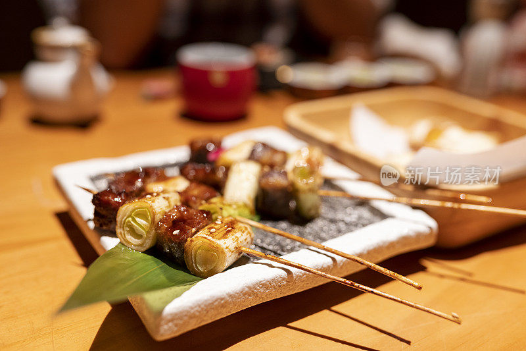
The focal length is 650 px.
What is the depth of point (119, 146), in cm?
44.4
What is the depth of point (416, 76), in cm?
61.6
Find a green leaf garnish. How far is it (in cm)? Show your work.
Pixel: (128, 278)
Edges: (78, 284), (199, 278)
Apparent span = √((199 - 78)² + (284 - 278)²) = 121 px
Real span ≈ 4.8 cm
Distance = focal length · real span / apparent span = 650 · 4.8 / 121 = 25.8 cm
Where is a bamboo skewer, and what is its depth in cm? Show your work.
Pixel: (335, 278)
Edges: (77, 186), (459, 317)
Apparent span = √((459 - 77)² + (317 - 186)²) = 404 px
Real span ≈ 16.4 cm
Distance = focal length · real span / apparent span = 650 · 16.4 / 404 = 26.4 cm
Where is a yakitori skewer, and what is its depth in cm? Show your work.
Pixel: (211, 240)
Edges: (82, 188), (458, 319)
Apparent span = √((458 - 82)² + (319 - 188)²) = 398 px
Real span ≈ 17.0 cm
Distance = focal length · real span / apparent span = 650 · 17.0 / 398 = 27.8 cm
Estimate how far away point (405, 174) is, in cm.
32.8
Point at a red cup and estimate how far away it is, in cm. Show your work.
Pixel: (216, 80)
Edges: (210, 43), (223, 120)
Apparent span = √((223 - 210)² + (120 - 43)²) = 78 px
Real span ≈ 5.9 cm
Distance = focal length · real span / apparent span = 650 · 5.9 / 78 = 49.2 cm
